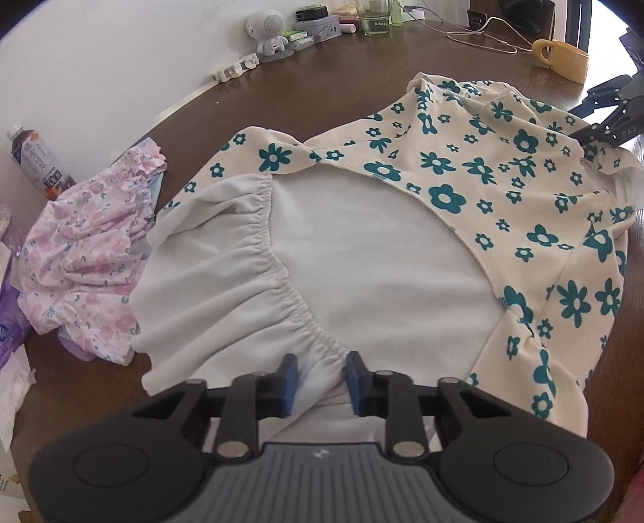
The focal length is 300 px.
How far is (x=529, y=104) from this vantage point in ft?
0.827

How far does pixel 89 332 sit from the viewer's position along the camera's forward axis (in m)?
0.213

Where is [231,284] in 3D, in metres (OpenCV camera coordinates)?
(-0.063, -0.004, 0.200)

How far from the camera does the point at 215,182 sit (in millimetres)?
261

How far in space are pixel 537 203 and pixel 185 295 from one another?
28.4 cm

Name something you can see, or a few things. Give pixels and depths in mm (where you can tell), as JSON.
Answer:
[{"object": "bottle", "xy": [36, 160]}, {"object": "pink floral garment", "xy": [88, 250], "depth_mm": 250}, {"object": "yellow mug", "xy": [564, 60]}]

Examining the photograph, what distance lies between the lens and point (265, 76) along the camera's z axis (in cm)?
47.2

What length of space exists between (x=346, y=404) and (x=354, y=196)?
15.7cm

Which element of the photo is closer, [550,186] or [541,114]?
[550,186]

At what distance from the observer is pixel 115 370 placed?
8.07 inches

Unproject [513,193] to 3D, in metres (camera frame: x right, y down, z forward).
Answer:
(0.158, -0.080, 0.200)

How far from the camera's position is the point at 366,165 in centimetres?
24.2

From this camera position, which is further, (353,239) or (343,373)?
(353,239)

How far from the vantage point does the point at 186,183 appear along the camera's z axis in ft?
1.030

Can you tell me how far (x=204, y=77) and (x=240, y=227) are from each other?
0.546 m

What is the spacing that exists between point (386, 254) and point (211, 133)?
0.337 meters

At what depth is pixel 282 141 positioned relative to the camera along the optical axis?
0.258m

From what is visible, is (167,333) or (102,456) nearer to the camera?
(102,456)
